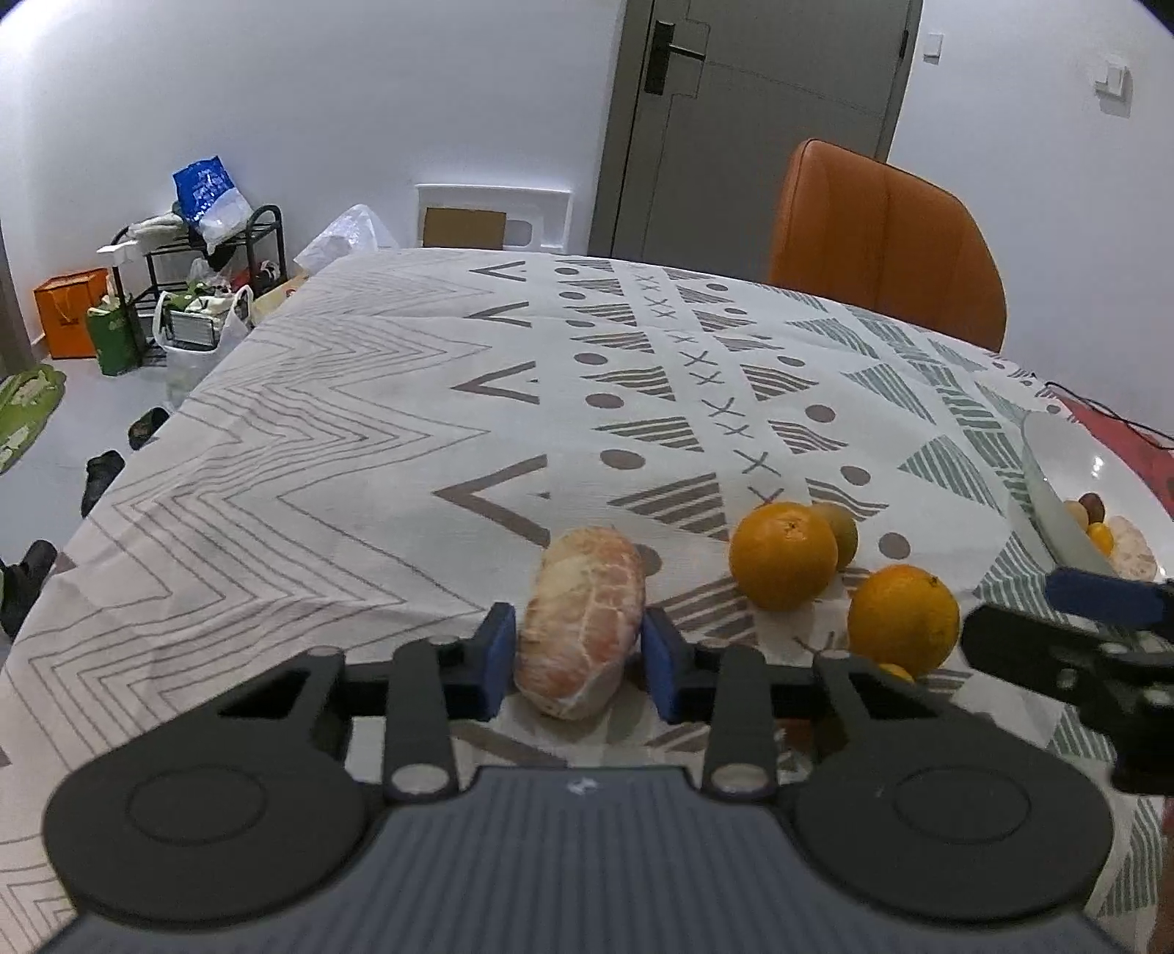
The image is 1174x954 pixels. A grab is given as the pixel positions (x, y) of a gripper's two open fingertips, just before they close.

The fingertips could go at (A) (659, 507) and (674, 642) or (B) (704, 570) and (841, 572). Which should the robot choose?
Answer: B

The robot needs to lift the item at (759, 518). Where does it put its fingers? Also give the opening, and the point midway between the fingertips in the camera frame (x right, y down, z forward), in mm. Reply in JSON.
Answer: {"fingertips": [[751, 495], [814, 657]], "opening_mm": 77, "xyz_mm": [73, 28, 189]}

